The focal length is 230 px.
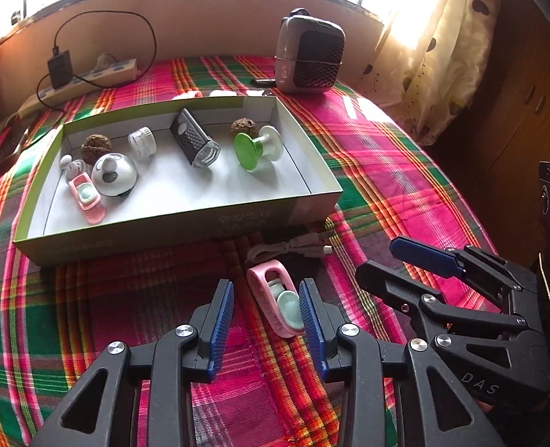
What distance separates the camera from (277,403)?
0.343ft

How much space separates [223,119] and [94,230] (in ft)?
0.592

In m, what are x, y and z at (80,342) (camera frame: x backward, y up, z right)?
(-0.093, -0.075, -0.120)

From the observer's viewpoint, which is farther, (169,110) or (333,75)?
(333,75)

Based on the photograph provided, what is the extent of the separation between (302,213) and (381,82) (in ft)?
2.300

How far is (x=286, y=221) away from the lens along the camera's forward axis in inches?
6.63

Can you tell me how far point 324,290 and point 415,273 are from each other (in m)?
0.095

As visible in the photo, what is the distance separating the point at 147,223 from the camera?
119 mm

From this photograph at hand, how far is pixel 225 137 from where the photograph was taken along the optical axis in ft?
0.734

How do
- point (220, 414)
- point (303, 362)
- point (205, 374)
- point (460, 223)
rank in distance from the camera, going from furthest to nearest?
point (460, 223) > point (303, 362) > point (220, 414) > point (205, 374)

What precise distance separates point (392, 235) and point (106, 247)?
0.230 m

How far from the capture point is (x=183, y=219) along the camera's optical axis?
12.8 centimetres

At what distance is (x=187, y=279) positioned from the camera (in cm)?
13.8

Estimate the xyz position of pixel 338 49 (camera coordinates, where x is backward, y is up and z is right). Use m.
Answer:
(-0.285, 0.274, 0.104)

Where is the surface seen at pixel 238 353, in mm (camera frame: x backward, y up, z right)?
(-119, -75, -20)

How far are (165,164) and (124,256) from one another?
9.2 centimetres

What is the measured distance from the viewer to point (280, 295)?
125mm

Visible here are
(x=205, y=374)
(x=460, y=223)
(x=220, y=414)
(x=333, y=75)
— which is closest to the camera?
(x=205, y=374)

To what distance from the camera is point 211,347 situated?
0.071 metres

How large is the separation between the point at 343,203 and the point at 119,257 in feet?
0.615

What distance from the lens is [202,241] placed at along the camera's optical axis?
155 millimetres

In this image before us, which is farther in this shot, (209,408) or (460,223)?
(460,223)

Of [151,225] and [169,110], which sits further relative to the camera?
[169,110]
